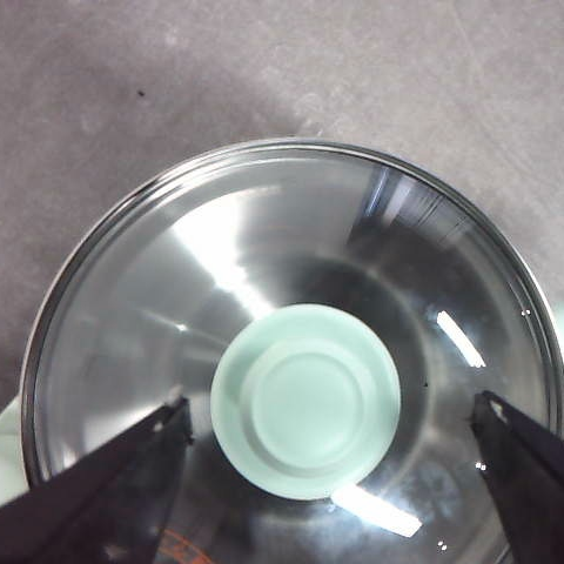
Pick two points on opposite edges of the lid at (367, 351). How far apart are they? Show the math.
Real size ≈ 15.8 cm
Edge pixels: (28, 353), (557, 350)
Apparent size = sqrt((557 - 28)^2 + (353 - 350)^2) = 529 px
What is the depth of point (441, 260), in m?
0.168
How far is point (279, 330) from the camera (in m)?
0.130
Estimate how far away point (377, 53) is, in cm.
33.3
